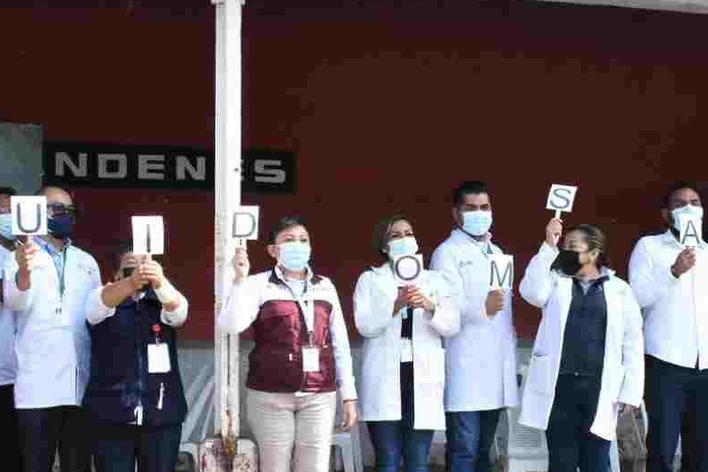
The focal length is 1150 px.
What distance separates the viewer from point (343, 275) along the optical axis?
7.36 metres

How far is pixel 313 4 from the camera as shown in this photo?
286 inches

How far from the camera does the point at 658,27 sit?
25.6ft

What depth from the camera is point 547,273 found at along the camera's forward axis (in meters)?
5.22

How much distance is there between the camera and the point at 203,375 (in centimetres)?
661

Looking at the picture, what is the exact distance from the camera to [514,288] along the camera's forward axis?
7.57 m

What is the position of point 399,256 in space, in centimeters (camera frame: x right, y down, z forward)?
(19, 9, 492)

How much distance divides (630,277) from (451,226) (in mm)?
2160

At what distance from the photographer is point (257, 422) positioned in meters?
4.76

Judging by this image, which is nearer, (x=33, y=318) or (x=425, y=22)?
(x=33, y=318)

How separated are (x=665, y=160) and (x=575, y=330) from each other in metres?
3.11

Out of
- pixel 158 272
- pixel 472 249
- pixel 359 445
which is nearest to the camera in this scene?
pixel 158 272

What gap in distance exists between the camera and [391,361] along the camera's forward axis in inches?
198

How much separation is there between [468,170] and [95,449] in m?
3.66

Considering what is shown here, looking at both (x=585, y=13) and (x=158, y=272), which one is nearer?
(x=158, y=272)

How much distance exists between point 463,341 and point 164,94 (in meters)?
2.87

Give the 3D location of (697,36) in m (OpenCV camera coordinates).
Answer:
(2.34, -1.35, 7.88)

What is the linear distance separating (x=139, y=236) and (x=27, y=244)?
52cm

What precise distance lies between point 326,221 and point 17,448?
2.69 meters

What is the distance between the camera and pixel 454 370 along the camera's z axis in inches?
204

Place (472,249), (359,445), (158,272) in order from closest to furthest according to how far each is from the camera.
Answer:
(158,272)
(472,249)
(359,445)

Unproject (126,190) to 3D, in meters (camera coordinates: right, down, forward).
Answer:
(-1.38, -0.27, 7.06)
